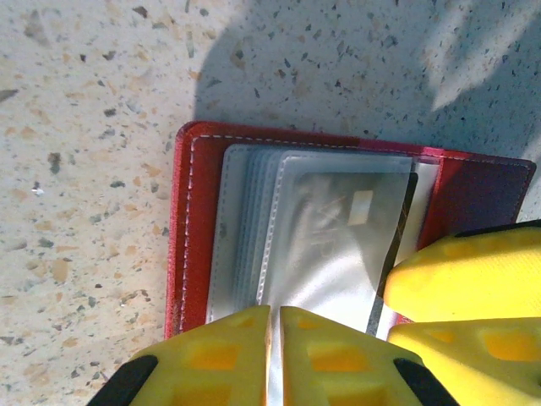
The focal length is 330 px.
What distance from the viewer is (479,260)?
111mm

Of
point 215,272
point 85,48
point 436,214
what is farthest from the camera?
point 436,214

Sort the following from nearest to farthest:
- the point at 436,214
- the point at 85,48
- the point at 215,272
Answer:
the point at 85,48 → the point at 215,272 → the point at 436,214

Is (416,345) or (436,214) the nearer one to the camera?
(416,345)

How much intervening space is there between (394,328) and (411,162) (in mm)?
52

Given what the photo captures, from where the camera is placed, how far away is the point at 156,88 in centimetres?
7.3

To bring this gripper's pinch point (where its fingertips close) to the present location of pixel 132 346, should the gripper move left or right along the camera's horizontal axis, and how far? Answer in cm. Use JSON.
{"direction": "left", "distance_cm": 3.9}

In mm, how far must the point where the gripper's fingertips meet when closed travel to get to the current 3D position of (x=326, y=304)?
20

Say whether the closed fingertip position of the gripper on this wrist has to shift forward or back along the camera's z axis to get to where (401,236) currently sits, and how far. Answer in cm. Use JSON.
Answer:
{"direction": "forward", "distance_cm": 2.5}

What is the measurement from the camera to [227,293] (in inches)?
3.47

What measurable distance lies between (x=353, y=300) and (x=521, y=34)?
0.439ft

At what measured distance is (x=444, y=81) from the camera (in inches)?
4.82

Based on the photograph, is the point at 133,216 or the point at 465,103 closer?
the point at 133,216

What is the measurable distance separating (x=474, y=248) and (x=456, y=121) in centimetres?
5.3

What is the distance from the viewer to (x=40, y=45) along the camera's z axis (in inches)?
2.38

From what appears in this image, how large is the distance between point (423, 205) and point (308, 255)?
0.06 meters

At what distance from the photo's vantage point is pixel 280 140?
8.9 centimetres

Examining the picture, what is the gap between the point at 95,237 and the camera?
2.99 inches

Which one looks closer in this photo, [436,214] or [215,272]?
[215,272]

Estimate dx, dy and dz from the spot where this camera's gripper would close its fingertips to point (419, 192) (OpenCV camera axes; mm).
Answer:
(52, -38, 23)

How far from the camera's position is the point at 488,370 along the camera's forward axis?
0.235 feet

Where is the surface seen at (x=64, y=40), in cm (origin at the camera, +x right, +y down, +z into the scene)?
(-3.9, -3.1, 6.2)

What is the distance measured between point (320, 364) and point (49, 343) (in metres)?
0.06

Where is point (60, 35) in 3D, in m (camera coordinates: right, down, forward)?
(-0.040, -0.032, 0.061)

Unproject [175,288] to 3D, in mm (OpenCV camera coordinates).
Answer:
(-24, 21, 82)

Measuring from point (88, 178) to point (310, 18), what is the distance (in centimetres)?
6.8

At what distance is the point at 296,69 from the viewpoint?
89mm
